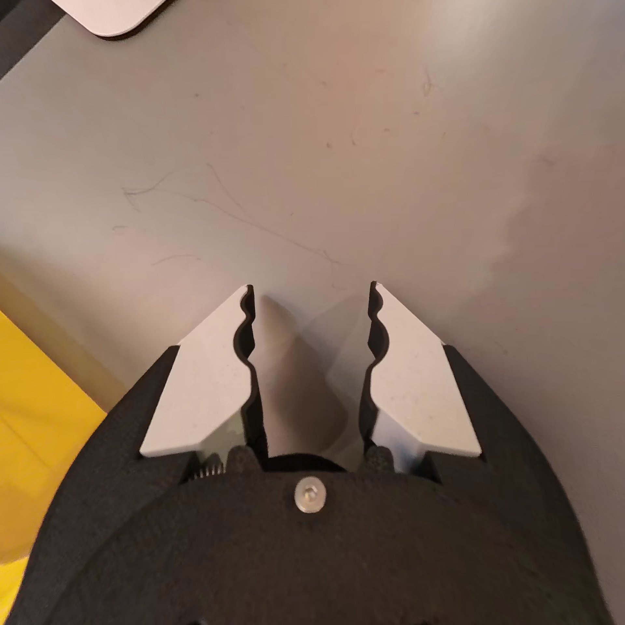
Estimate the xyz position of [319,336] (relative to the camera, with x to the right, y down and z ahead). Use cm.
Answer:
(0.4, 1.4, 15.6)

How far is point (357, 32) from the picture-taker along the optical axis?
0.622 feet

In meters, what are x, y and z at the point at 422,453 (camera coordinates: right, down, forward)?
(0.026, 0.033, 0.061)

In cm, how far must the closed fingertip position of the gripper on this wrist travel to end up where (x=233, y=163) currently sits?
10.6

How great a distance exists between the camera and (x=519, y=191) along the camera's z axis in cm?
16.0

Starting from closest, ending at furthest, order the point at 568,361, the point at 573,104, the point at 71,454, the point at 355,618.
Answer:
the point at 355,618 → the point at 71,454 → the point at 568,361 → the point at 573,104

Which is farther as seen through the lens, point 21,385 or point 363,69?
point 363,69

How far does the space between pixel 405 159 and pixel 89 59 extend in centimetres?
25.7

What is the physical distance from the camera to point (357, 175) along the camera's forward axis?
0.17 metres

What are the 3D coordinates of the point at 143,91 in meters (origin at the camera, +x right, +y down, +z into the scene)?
(-0.127, -0.165, 0.196)

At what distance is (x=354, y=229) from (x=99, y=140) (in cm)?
19.9

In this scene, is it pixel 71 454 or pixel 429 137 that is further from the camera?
pixel 429 137

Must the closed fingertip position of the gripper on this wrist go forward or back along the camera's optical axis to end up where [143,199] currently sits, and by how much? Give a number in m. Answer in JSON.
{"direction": "forward", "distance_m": 0.029}

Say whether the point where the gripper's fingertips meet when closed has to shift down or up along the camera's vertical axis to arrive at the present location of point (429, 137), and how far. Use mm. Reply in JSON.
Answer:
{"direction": "up", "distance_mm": 99}

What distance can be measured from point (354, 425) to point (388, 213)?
0.13m

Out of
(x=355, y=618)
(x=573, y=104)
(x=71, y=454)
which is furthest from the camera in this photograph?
(x=573, y=104)

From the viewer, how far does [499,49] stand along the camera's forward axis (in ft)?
0.58

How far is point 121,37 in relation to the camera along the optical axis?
0.21 m

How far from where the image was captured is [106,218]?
18.0cm

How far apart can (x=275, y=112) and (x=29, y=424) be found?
0.730ft

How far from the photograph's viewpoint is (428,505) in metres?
0.05

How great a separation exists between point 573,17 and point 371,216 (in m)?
0.20

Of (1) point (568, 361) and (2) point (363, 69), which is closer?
(1) point (568, 361)

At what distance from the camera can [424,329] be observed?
3.84 inches

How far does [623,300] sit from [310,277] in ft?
0.57

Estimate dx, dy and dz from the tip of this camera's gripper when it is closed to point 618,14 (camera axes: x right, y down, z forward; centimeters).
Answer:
(20.3, -18.3, 2.3)

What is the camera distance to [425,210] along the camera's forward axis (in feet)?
0.54
